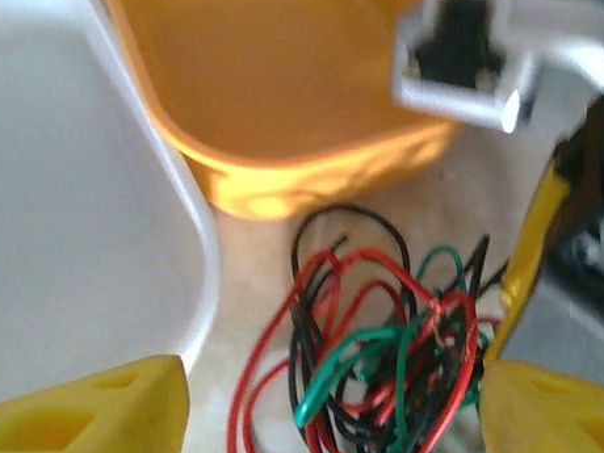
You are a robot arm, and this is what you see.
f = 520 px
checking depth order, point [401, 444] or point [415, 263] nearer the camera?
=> That's point [401, 444].
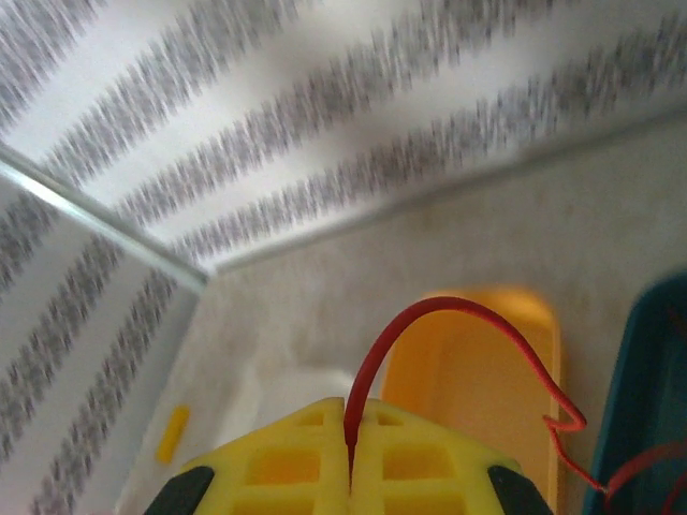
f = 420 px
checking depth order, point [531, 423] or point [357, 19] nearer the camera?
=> That's point [531, 423].
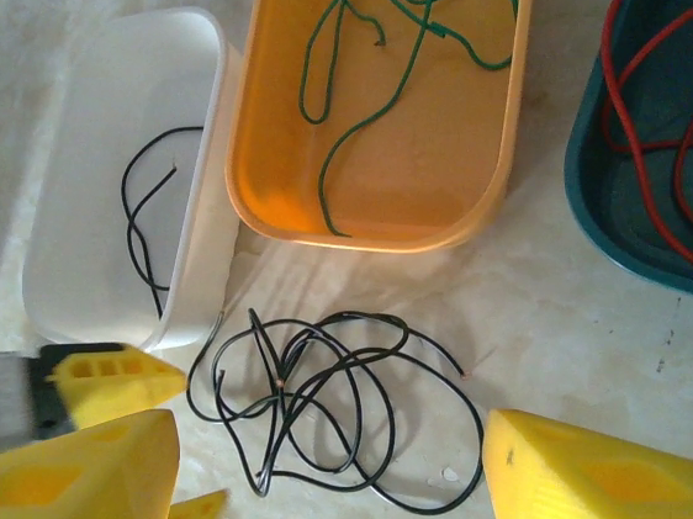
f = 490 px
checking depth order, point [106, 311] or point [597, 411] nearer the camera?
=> That's point [597, 411].
